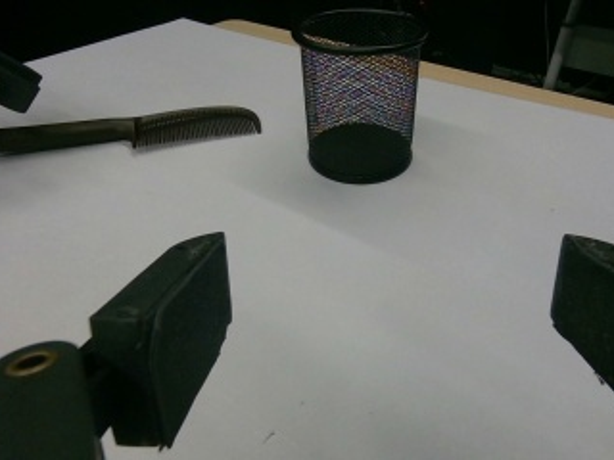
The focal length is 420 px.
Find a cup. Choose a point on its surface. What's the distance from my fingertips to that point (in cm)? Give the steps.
Where the fingertips would meet: at (387, 253), depth ≈ 11.2 cm
Cup: at (365, 71), depth ≈ 25.2 cm
Forward = object depth - fingertip depth = 25.2 - 11.2 = 14.0 cm
Right of the fingertips ≈ -0.2 cm
Down from the fingertips ≈ -10.2 cm
Straight-line distance = √(forward² + right² + down²) = √(14.0² + (-0.2)² + (-10.2)²) = 17.3 cm
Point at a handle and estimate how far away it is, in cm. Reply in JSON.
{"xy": [39, 138], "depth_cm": 33.2}
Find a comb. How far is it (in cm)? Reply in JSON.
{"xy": [198, 123], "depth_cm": 36.0}
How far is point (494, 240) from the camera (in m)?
0.264
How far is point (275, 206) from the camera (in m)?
0.290
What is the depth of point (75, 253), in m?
0.254
